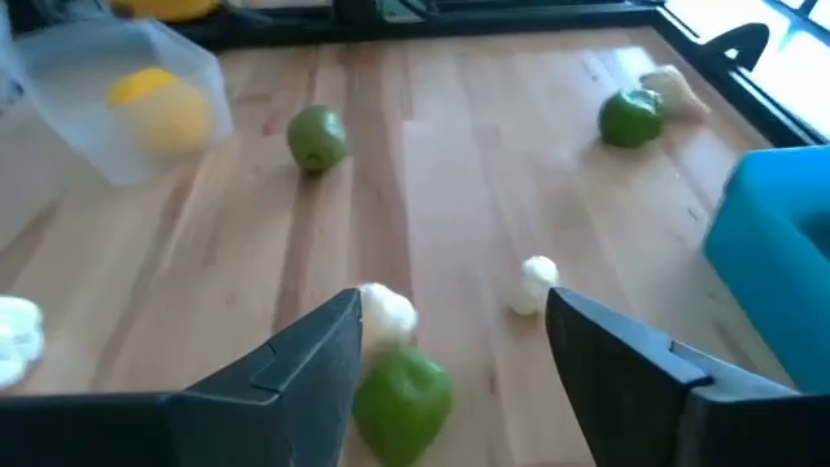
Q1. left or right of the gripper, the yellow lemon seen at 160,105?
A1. left

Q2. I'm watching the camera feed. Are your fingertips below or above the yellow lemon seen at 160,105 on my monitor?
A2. below

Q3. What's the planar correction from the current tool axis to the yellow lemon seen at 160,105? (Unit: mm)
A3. left 214 mm; up 35 mm

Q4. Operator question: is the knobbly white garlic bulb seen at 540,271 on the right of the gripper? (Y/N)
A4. Y

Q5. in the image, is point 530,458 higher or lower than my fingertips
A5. lower

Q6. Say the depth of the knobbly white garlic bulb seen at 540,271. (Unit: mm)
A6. 240 mm

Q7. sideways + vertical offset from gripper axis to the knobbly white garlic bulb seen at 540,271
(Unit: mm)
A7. right 56 mm; down 49 mm

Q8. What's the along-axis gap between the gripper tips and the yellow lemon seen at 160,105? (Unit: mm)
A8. 240 mm

